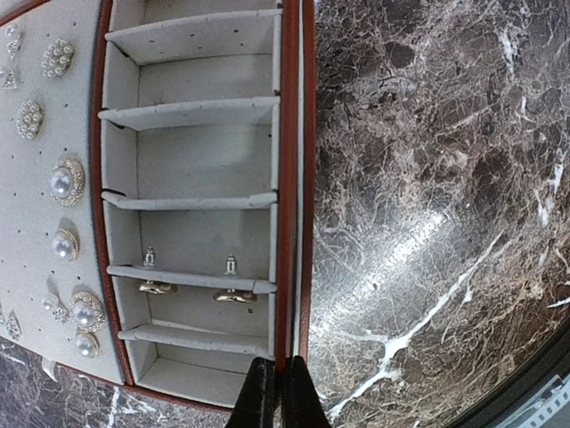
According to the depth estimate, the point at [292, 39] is 7cm from the camera.
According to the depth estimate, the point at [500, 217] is 15cm from the camera.
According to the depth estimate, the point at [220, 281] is 8cm from the camera.
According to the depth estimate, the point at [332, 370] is 19cm from the camera.
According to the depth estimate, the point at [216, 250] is 10cm from the camera.
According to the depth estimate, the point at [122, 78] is 8cm from the camera.
